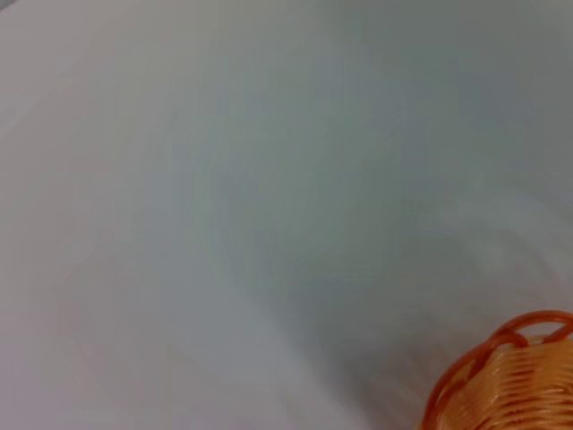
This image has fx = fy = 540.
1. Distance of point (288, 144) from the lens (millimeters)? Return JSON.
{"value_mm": 241}
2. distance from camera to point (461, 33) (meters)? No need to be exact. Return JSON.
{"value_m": 0.26}
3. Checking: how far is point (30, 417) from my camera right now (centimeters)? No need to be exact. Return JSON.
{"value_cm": 21}
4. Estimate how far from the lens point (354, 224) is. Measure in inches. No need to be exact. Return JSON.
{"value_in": 9}
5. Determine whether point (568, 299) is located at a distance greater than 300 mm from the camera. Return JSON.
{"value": false}
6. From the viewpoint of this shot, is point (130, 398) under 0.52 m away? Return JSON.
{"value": true}
